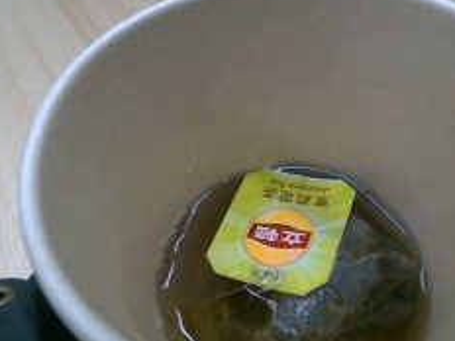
### If you rotated this photo by 180 degrees, would the cup at (338, 71) be the higher of the two, compared with the yellow tea-bag tag at (275, 245)?
(a) no
(b) yes
(a)

### Does the cup at (338, 71) appear somewhere other than right of the photo's centre?
(a) no
(b) yes
(a)

